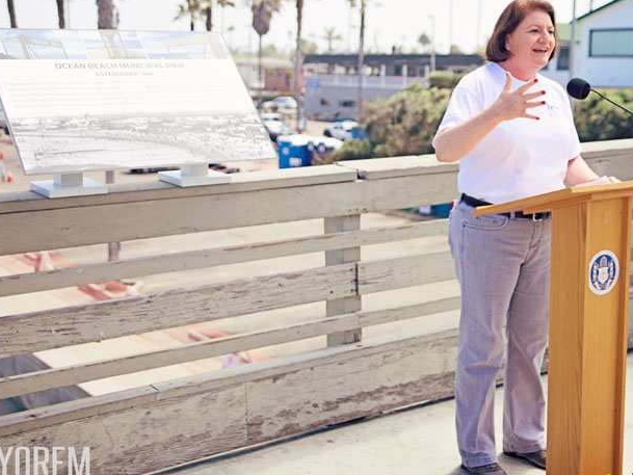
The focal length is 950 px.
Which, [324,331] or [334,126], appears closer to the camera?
[324,331]

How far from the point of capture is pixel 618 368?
10.6 ft

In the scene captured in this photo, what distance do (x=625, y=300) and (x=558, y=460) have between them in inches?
23.8

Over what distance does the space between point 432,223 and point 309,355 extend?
0.91 m

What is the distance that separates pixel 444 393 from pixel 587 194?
6.56 ft

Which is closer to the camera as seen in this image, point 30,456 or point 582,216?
point 582,216

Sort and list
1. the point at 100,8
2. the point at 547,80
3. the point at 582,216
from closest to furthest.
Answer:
1. the point at 582,216
2. the point at 547,80
3. the point at 100,8

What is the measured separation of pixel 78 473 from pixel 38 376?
1.41 ft

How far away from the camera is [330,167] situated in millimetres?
4353

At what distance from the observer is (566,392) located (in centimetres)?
319

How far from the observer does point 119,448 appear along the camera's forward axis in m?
3.80

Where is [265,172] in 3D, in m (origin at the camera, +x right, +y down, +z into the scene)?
(-0.22, -0.28, 4.09)

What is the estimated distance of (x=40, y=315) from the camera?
3.61 meters

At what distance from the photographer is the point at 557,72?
53.1m

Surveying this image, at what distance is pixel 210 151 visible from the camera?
147 inches

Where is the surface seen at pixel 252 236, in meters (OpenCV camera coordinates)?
(-2.33, -0.04, 34.43)

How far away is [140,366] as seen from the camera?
151 inches

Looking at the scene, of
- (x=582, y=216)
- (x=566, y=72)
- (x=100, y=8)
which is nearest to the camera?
(x=582, y=216)

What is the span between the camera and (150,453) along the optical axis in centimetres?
388

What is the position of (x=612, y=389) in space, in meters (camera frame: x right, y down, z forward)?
(1.02, 0.52, 3.23)

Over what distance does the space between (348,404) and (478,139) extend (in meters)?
1.69

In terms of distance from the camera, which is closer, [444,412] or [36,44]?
[36,44]

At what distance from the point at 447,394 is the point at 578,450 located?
1.57 meters
